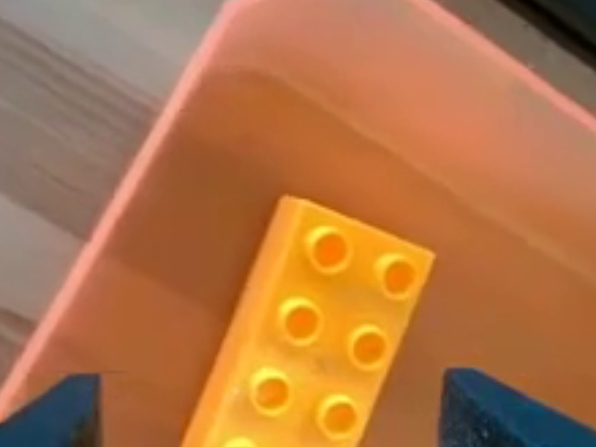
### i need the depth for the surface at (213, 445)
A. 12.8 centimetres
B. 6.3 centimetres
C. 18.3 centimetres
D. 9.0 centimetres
C

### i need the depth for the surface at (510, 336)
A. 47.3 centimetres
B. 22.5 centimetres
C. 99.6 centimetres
B

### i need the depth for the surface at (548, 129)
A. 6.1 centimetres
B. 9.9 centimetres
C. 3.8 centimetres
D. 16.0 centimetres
D

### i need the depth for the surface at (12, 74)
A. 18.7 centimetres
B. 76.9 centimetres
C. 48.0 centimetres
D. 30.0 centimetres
A

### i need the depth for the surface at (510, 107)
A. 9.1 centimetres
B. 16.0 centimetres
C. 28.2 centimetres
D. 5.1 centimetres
B

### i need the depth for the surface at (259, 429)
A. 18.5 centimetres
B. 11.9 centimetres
A

